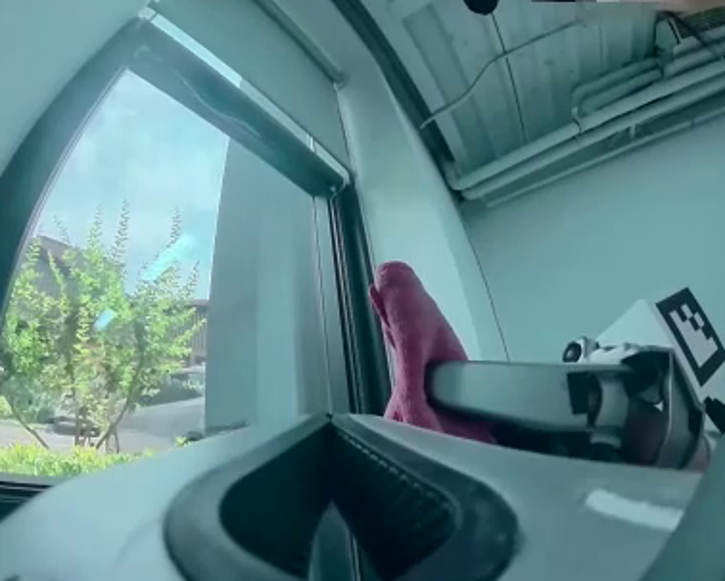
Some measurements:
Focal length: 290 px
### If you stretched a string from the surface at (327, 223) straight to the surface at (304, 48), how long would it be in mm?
825

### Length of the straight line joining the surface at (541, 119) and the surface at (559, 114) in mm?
156

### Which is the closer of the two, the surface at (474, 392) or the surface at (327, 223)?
surface at (474, 392)

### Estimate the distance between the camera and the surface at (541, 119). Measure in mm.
1874

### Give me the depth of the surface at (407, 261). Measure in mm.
776

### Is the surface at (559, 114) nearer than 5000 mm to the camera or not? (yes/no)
yes

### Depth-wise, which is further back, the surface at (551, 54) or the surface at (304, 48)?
surface at (551, 54)

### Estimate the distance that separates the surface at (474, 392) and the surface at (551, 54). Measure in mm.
2317

